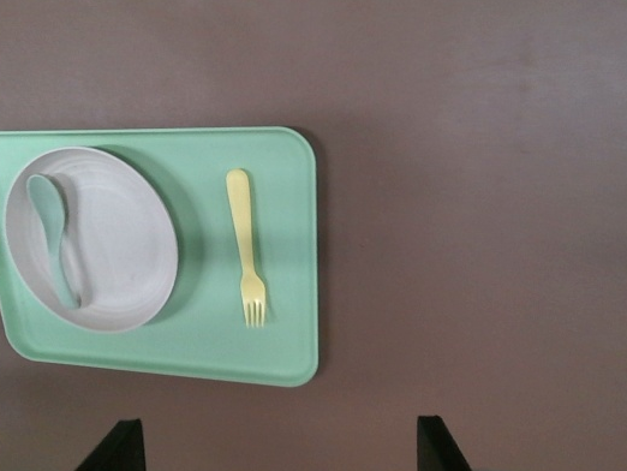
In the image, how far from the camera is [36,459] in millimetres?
600

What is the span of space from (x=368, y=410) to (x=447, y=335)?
0.120 m

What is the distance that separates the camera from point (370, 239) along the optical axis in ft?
1.450

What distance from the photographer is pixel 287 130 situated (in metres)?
0.426

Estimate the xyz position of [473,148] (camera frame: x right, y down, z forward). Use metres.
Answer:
(0.139, -0.075, 0.405)

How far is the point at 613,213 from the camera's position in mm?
395

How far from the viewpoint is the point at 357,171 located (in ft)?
1.407

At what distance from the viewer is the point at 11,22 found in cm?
45.9

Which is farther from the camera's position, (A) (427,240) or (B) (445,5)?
(A) (427,240)

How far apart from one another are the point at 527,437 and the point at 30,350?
57.1 cm

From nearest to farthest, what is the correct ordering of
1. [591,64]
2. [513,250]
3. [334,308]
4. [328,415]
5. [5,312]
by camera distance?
[591,64], [513,250], [334,308], [328,415], [5,312]

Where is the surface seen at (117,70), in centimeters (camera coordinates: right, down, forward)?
(-18.9, -15.9, 45.0)

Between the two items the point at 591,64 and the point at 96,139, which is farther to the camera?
the point at 96,139

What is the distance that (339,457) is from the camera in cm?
50.8

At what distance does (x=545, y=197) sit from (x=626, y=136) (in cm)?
7.6

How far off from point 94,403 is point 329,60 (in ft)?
1.572

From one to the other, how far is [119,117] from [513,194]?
0.379 metres

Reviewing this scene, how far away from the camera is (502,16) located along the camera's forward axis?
1.235ft

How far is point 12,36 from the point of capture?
0.462 m

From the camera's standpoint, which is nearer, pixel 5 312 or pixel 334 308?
pixel 334 308

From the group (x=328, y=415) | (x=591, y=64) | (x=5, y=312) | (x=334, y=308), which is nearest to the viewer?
(x=591, y=64)

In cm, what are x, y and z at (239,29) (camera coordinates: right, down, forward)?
(-6.6, -18.3, 41.8)

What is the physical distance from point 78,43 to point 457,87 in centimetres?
35.6
